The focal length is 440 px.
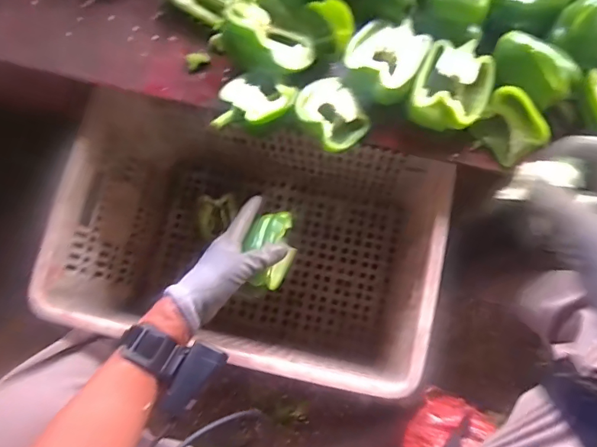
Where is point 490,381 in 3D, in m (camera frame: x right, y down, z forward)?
(0.366, 0.301, 0.807)

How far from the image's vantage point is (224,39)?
22.83 inches

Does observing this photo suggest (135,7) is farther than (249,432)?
No

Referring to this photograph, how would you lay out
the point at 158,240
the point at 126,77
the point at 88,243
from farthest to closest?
the point at 158,240
the point at 88,243
the point at 126,77

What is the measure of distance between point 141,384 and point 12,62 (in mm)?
925

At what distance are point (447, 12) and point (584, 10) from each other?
15.5 cm

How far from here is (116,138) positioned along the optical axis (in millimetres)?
760

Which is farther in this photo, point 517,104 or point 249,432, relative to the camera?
point 249,432

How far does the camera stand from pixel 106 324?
666 mm

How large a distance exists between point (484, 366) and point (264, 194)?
576 mm

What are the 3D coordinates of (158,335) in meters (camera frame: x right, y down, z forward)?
(-0.135, 0.109, 0.423)

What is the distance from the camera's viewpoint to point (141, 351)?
1.361 feet

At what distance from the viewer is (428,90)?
1.739 feet

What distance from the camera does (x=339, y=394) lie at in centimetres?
85.9

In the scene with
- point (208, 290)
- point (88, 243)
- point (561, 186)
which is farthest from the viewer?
point (88, 243)

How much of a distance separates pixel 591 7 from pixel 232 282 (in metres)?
0.52

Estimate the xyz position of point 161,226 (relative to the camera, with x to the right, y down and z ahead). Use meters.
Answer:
(-0.319, 0.009, 1.046)

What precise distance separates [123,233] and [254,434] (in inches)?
18.79

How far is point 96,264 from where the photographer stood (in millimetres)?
808

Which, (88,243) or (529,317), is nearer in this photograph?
(529,317)

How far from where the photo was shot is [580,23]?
52.2cm

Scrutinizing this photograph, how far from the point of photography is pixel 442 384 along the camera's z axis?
0.85 meters

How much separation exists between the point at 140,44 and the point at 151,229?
0.46m
